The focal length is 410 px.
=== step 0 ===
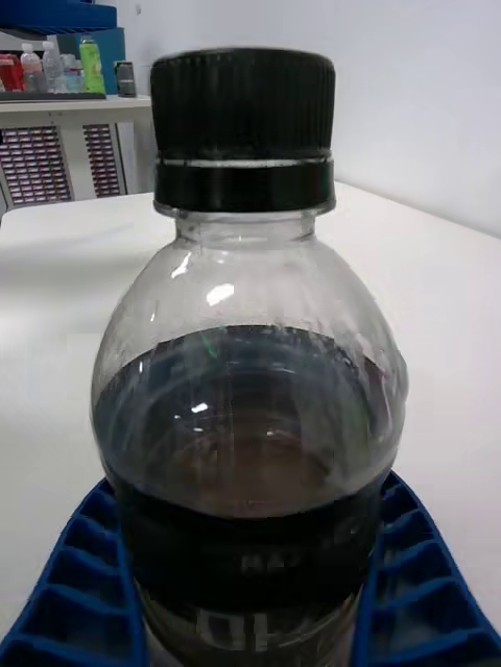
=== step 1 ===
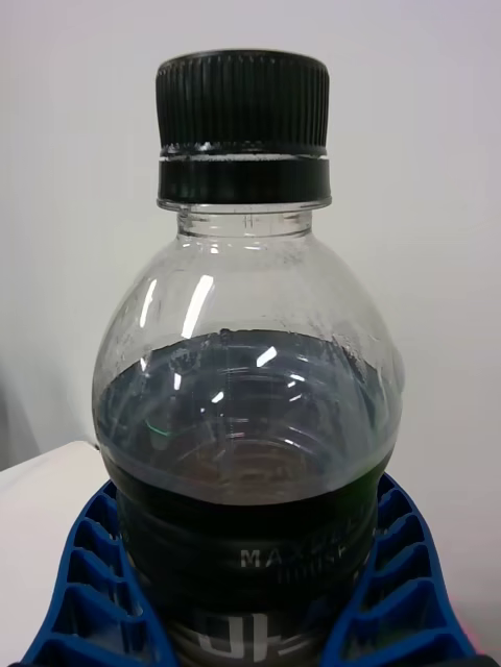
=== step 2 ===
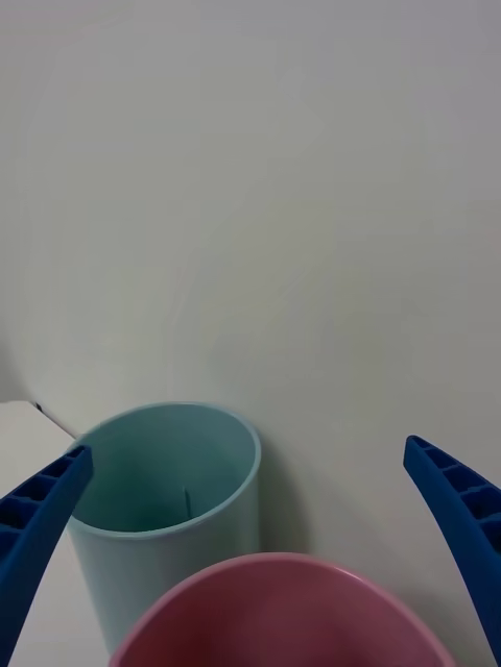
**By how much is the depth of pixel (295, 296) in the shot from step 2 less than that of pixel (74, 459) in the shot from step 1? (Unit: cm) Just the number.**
58.9

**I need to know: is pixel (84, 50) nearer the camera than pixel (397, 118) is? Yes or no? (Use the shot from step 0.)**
No

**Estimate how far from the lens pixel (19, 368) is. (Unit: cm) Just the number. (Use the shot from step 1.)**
128.4

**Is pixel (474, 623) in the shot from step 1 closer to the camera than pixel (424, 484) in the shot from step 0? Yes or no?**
No

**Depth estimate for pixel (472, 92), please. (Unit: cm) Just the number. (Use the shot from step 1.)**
26.1

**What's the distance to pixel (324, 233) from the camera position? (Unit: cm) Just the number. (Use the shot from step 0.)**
54.9

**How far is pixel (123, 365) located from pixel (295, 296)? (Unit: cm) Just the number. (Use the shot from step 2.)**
30.7

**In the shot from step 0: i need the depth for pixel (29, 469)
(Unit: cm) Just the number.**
22.3

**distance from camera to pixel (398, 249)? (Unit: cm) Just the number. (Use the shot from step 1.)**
32.0

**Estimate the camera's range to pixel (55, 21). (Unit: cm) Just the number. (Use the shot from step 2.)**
39.4

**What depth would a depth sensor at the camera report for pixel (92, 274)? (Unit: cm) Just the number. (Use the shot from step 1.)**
73.3

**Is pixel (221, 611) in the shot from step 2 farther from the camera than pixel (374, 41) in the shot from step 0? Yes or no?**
No

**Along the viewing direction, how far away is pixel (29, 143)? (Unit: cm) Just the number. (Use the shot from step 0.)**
282.8

